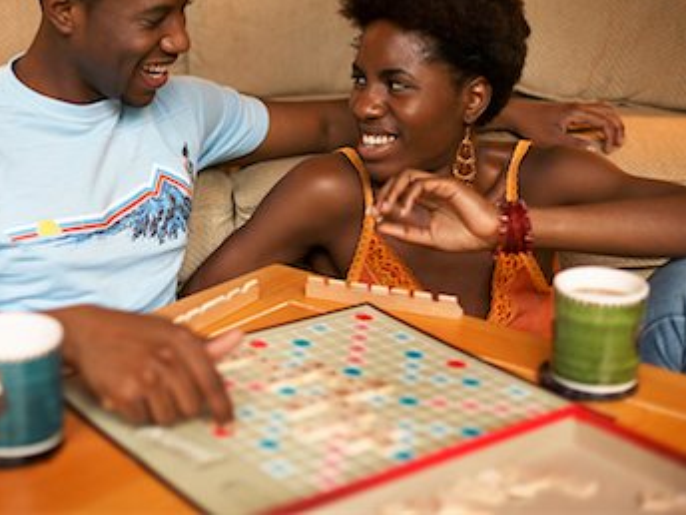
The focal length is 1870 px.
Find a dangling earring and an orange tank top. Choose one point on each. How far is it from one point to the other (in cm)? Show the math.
Dangling earring: at (465, 158), depth: about 218.8 cm
Orange tank top: at (507, 276), depth: about 210.9 cm
Gap in the image plane: about 14.1 cm
Depth gap = 218.8 - 210.9 = 7.9 cm
Straight-line distance = sqrt(gap in the image plane^2 + depth gap^2) = sqrt(14.1^2 + 7.9^2) = 16.2 cm
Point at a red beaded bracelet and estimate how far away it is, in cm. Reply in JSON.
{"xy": [515, 228], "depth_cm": 191.6}
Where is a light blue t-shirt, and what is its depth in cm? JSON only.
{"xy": [48, 192], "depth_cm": 195.2}
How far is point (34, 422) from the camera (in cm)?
151.2
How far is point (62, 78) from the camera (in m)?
2.01
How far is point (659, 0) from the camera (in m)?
2.76
